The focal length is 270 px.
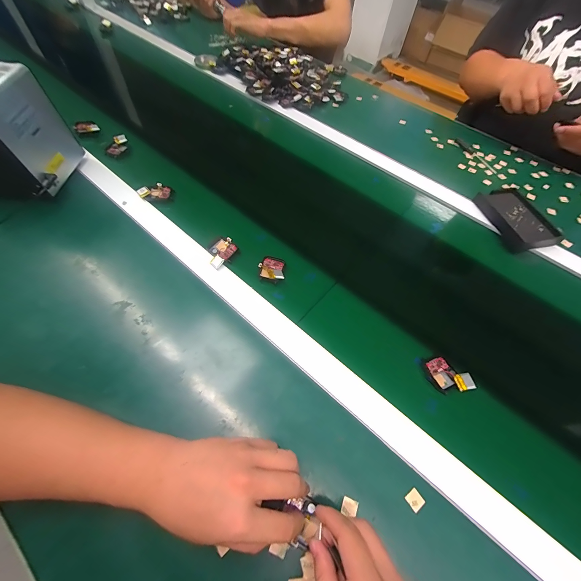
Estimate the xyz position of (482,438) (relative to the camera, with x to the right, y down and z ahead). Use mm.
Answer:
(289, 222, 406)

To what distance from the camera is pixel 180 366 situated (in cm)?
33.9

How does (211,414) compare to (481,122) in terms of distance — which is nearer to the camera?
(211,414)

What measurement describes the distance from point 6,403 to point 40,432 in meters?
0.044

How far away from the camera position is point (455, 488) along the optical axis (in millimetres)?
491

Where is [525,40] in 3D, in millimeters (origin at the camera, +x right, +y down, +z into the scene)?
(573, -609, 657)

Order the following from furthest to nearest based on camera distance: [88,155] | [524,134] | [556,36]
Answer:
[524,134] > [556,36] > [88,155]

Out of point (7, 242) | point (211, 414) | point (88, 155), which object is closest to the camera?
point (211, 414)

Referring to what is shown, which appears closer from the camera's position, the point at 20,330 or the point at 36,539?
the point at 36,539

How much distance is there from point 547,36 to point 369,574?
104.8 cm

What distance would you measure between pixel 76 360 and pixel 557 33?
1130 mm

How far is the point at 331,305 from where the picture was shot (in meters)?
0.513

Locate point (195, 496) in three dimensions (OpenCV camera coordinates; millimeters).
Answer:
(-77, 166, 217)

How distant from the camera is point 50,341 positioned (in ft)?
1.122

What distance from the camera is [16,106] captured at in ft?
1.239

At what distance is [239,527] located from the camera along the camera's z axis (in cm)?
20.5

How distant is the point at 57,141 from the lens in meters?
0.444

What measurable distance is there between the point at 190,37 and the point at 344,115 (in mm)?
799

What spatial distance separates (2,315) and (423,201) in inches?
27.39

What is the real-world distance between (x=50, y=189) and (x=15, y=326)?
236 mm

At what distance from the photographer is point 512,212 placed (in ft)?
1.665

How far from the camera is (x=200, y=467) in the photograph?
0.234 m

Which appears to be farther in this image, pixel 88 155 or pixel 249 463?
pixel 88 155
